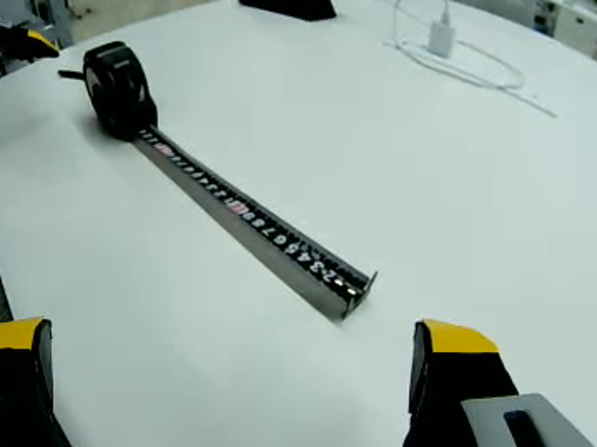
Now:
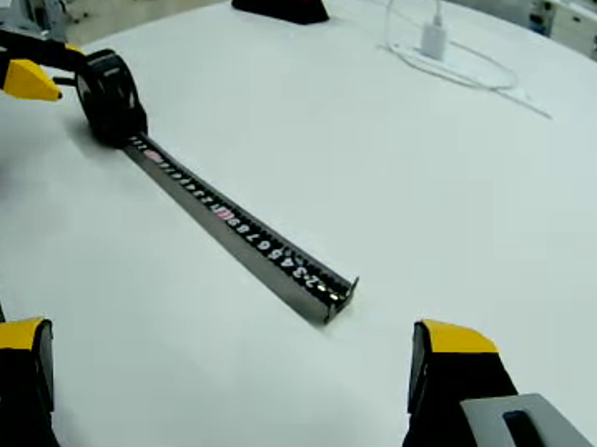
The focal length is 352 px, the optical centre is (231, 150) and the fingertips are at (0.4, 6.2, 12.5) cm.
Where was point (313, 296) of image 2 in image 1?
[331, 291]
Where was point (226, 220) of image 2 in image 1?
[241, 214]
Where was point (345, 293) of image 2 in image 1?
[362, 287]
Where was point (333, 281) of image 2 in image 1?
[351, 276]
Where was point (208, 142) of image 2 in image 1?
[219, 135]
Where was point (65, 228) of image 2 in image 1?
[70, 223]
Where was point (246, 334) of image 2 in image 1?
[254, 331]
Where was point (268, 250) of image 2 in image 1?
[285, 244]
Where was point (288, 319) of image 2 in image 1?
[303, 315]
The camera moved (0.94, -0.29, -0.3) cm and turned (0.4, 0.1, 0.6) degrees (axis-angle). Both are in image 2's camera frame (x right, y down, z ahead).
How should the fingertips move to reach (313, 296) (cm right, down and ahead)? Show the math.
Same point in image 1: (331, 291)
Lens distortion: too large to triangulate
Depth ≈ 17.9 cm
Right of the camera ≈ 4.5 cm
Down from the camera ≈ 8.1 cm
Offset = (right, down, depth) − fingertips = (4.5, 8.1, 17.9) − (0.4, 6.2, 12.5) = (4.1, 1.9, 5.4) cm
Would closing now pinch that exact spot? no
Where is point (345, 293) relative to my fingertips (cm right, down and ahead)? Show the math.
Same point in image 1: (362, 287)
Lens distortion: too large to triangulate
Depth ≈ 17.8 cm
Right of the camera ≈ 6.3 cm
Down from the camera ≈ 8.0 cm
Offset = (right, down, depth) − fingertips = (6.3, 8.0, 17.8) − (0.4, 6.2, 12.5) = (5.9, 1.8, 5.3) cm
Would closing now pinch that exact spot? no
